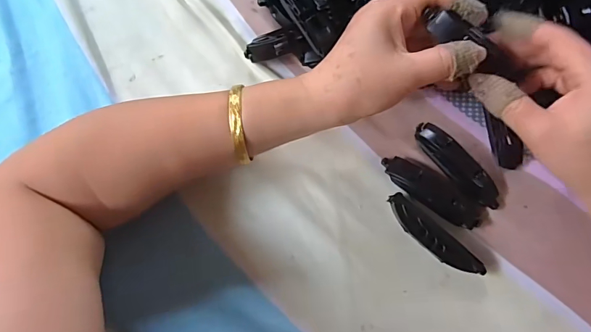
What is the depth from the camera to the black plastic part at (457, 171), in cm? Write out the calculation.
Opposite edges: (418, 125), (499, 207)
Physical size across the view ≈ 8.9 cm
Size in the image = √((499 - 418)² + (207 - 125)²) = 115 px
Focal length ≈ 400 px
Distance = focal length · physical size / size in the image = 400 · 8.9 / 115 = 31.0 cm
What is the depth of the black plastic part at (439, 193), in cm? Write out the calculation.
Opposite edges: (383, 158), (481, 224)
Physical size across the view ≈ 9.0 cm
Size in the image = √((481 - 383)² + (224 - 158)²) = 118 px
Distance = focal length · physical size / size in the image = 400 · 9.0 / 118 = 30.5 cm
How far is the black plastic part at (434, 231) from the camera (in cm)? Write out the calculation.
Opposite edges: (390, 195), (480, 275)
Physical size across the view ≈ 8.9 cm
Size in the image = √((480 - 390)² + (275 - 195)²) = 120 px
Distance = focal length · physical size / size in the image = 400 · 8.9 / 120 = 29.7 cm
